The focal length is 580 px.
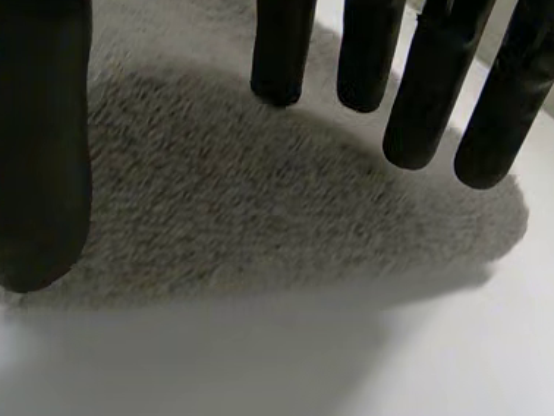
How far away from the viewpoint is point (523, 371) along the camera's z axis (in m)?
0.296

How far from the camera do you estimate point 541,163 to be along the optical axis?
50.9cm

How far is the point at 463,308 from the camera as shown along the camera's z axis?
310 mm

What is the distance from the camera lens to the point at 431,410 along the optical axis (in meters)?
0.255

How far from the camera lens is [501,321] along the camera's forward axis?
317 millimetres

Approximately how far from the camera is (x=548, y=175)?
19.53 inches

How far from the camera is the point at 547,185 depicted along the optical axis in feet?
1.570

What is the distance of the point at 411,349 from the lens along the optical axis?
274mm

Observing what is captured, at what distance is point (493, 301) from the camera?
0.326 meters
